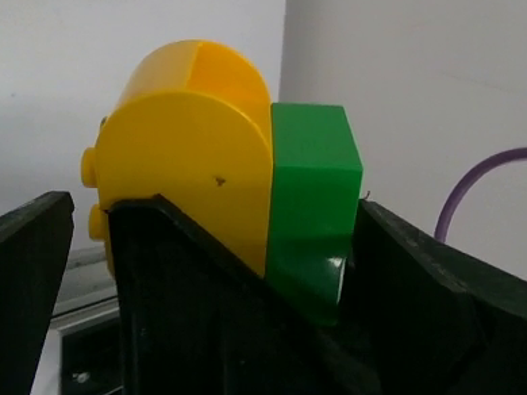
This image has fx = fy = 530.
Question: If things can only be pushed leftward in the camera's view, which of the rounded yellow lego at (183, 138) or the green lego at (315, 177) should be pushed to widen the gap between them?
Answer: the rounded yellow lego

Question: Suppose I flip the picture like a mirror. Where does the green lego at (315, 177) land relative to the rounded yellow lego at (183, 138): right or left?
Answer: left

